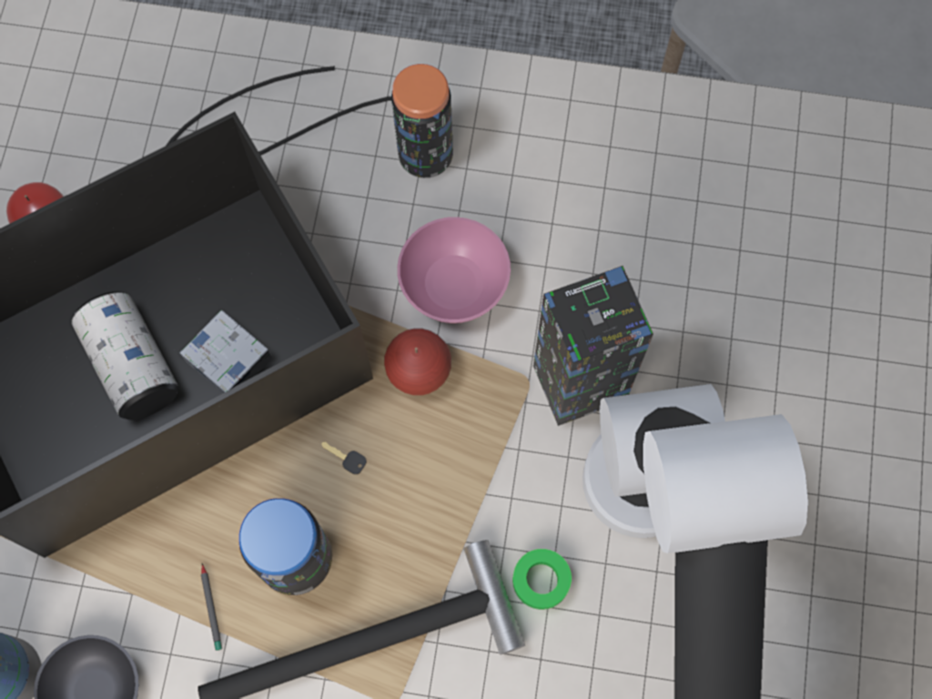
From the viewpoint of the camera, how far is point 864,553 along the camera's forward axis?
129.9 centimetres

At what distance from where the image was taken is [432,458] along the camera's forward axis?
4.365 feet

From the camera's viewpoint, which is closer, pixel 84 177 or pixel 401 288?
pixel 401 288

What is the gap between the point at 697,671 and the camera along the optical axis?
3.240 ft

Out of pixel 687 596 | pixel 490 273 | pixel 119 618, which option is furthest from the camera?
pixel 490 273

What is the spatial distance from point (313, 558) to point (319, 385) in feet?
0.605

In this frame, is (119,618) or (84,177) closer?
(119,618)

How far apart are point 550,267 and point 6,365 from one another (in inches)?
23.26

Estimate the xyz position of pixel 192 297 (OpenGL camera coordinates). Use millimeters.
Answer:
(-296, 57, -1385)

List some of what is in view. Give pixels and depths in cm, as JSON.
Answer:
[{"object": "jar", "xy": [422, 120], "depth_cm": 130.9}]

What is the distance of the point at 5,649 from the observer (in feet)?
3.864

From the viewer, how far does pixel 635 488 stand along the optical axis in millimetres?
1137

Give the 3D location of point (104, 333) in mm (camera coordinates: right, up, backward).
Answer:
(-368, 16, -1303)

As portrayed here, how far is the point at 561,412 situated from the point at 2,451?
0.581 meters

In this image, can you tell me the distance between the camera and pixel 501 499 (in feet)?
4.329

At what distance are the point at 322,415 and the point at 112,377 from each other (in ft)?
0.711

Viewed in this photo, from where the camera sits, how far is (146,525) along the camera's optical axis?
1.310 metres

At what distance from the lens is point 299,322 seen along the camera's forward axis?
1.375m
